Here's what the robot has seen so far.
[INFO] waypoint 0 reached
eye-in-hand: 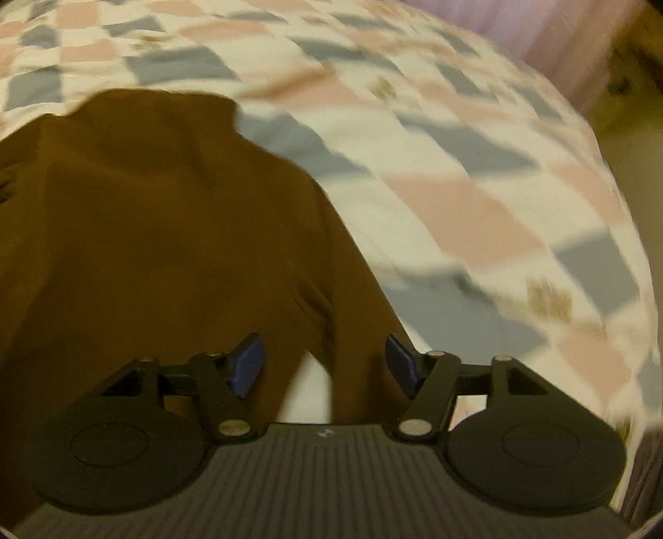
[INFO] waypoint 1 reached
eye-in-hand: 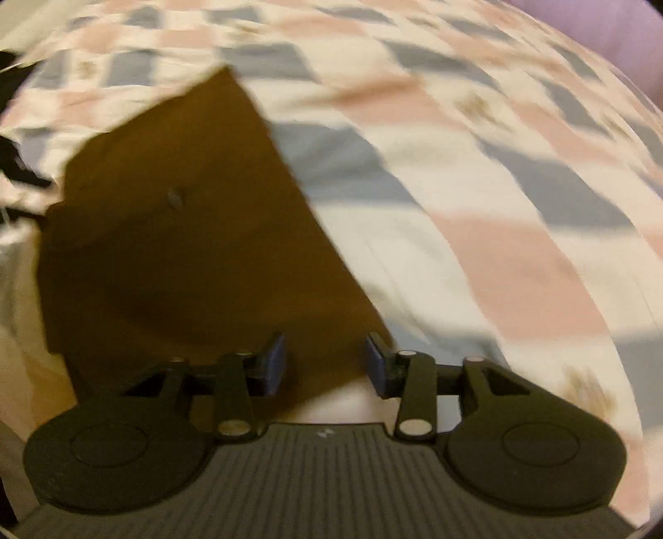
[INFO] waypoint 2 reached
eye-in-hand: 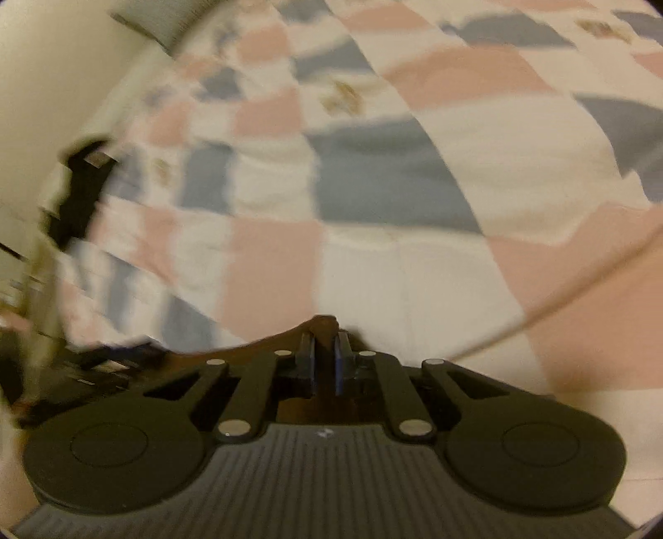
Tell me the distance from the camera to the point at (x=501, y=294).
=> 153 mm
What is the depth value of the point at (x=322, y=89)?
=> 363 mm
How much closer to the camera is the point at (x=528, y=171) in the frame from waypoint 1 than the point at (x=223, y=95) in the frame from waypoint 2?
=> 181 mm
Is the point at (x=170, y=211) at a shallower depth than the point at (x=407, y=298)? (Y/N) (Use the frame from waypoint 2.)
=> N
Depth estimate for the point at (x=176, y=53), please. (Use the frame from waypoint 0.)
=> 368 mm
